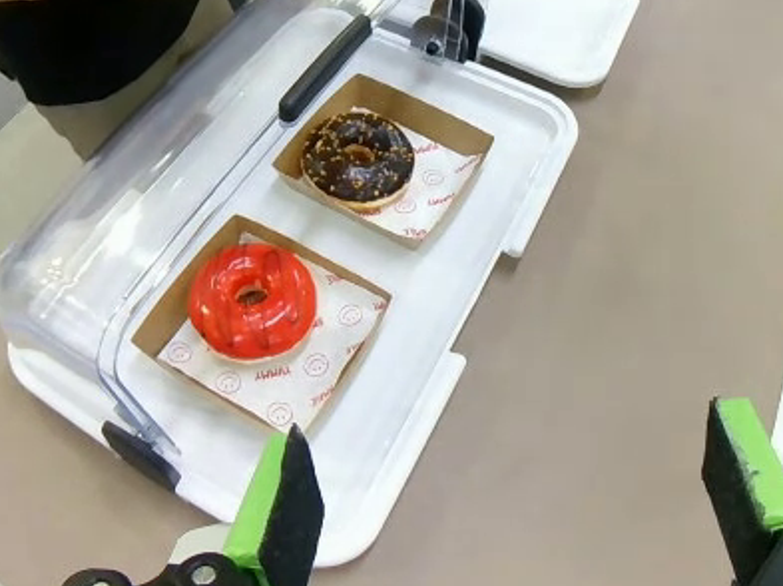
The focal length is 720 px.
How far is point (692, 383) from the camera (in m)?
0.54
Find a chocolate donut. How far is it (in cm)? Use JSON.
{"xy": [359, 156], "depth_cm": 59.2}
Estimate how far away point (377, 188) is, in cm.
58.0
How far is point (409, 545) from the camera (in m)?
0.45
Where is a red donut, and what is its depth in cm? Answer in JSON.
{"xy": [252, 297], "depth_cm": 50.5}
